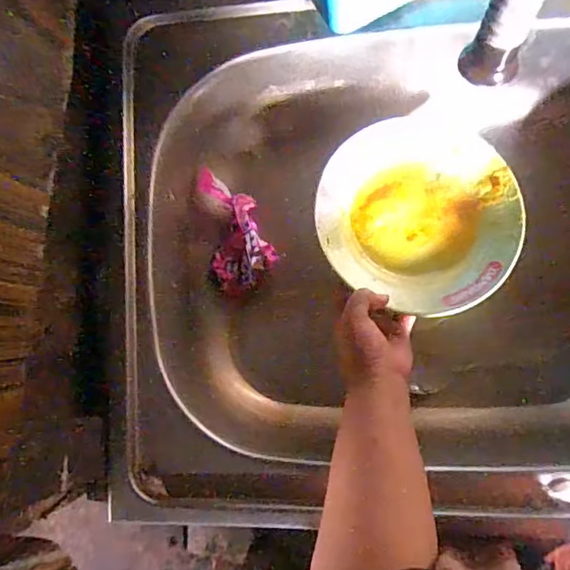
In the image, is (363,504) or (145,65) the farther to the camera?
(145,65)

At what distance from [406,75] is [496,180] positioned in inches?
6.00

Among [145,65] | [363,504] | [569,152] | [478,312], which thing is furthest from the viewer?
[478,312]

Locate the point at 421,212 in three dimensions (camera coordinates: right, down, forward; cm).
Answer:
(14.2, -7.6, 55.5)

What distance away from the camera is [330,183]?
1.769ft

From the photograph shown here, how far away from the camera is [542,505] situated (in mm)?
449

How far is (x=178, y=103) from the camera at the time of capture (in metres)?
0.534

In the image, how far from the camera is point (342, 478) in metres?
0.442

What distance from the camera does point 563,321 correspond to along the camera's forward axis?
0.601 meters

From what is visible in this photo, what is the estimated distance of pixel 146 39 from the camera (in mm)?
500

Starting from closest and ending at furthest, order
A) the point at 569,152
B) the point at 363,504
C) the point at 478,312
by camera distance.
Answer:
the point at 363,504, the point at 569,152, the point at 478,312

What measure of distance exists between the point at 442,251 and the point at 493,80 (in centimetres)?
19.9

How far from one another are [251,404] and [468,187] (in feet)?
1.060

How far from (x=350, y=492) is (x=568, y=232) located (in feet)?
1.262

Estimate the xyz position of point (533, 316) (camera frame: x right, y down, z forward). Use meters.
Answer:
(0.285, 0.036, 0.616)

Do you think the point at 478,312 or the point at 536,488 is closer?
the point at 536,488

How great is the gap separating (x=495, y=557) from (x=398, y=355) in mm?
177

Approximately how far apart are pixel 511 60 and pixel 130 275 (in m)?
0.367

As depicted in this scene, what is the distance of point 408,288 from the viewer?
52.4 centimetres

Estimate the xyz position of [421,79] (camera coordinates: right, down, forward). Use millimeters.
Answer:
(150, -226, 584)

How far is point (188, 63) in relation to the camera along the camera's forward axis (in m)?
0.522

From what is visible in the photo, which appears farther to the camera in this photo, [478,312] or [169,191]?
[478,312]

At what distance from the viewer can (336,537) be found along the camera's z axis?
16.28 inches
